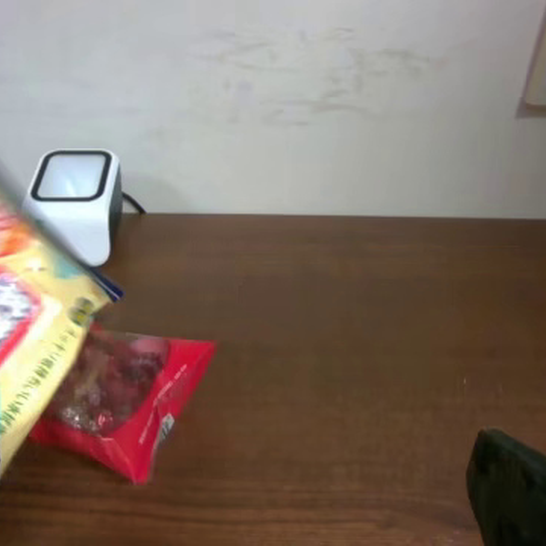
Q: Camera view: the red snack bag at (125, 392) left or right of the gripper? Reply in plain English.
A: Compared with the jaws, the red snack bag is off to the left.
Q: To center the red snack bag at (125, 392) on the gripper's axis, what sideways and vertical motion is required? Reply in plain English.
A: The in-plane displacement from the gripper axis to the red snack bag at (125, 392) amounts to 65 mm left and 118 mm down.
